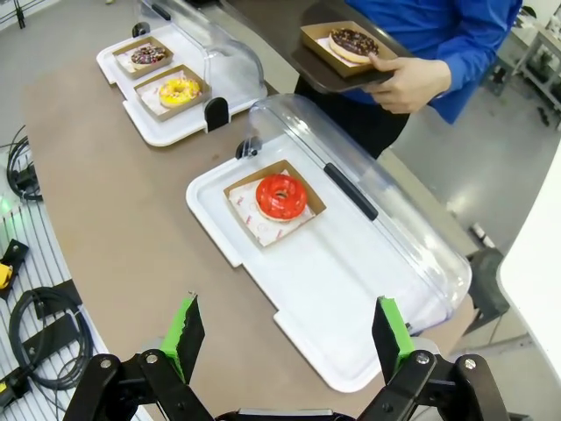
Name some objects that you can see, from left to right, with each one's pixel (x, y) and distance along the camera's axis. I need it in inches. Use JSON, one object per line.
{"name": "coiled black cable", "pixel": [17, 150], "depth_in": 26.7}
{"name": "coiled black cable", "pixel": [41, 295], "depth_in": 21.6}
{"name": "brown cardboard box", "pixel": [136, 74], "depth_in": 27.0}
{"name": "chocolate sprinkle donut", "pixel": [150, 54], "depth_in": 27.7}
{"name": "yellow frosted donut", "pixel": [176, 92], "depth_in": 25.9}
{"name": "brown cardboard box", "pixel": [206, 89], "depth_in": 25.6}
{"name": "white tray", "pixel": [228, 81], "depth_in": 27.4}
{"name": "clear plastic lid", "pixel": [233, 73], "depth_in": 25.6}
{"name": "red frosted donut", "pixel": [282, 197], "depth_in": 22.8}
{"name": "brown cardboard box", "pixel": [310, 34], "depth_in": 18.5}
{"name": "brown cardboard box", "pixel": [315, 203], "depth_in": 22.5}
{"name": "white tray", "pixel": [324, 281], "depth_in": 20.8}
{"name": "chocolate sprinkle donut", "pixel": [355, 42], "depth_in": 18.7}
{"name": "clear plastic lid", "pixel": [446, 272], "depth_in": 15.2}

